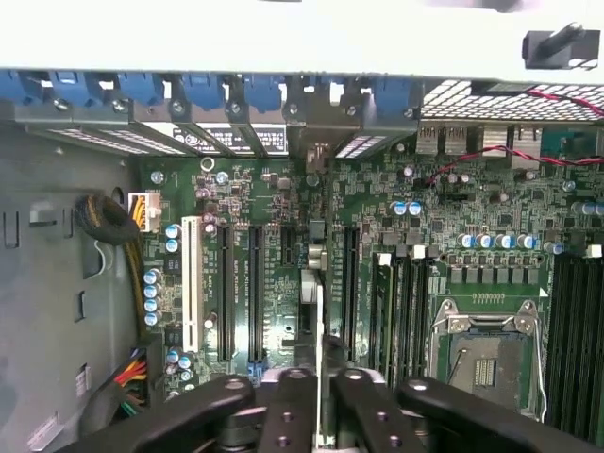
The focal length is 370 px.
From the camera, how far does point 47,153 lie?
0.517ft

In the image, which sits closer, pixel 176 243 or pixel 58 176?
pixel 58 176

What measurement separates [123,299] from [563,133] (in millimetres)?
297

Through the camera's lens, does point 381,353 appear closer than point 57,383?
No

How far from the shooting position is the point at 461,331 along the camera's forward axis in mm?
247

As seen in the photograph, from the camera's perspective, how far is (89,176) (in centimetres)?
19.1

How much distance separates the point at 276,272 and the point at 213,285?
42mm

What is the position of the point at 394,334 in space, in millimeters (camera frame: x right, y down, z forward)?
(63, 70, 250)

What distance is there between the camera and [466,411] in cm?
8.9

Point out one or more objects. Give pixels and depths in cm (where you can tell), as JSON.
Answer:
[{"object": "empty CPU socket", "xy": [488, 353], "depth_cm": 25.2}, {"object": "gpu", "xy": [321, 359]}]

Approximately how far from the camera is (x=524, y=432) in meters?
0.080

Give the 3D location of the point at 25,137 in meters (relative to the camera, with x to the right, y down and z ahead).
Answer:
(-0.108, -0.037, 0.144)

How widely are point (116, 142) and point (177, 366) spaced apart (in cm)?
15.0

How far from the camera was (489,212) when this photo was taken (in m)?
0.245

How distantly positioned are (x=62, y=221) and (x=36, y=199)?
20 mm

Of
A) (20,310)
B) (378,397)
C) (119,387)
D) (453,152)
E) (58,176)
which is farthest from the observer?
(453,152)

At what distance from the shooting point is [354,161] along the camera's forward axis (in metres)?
0.240

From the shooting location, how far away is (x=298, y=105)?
5.08 inches
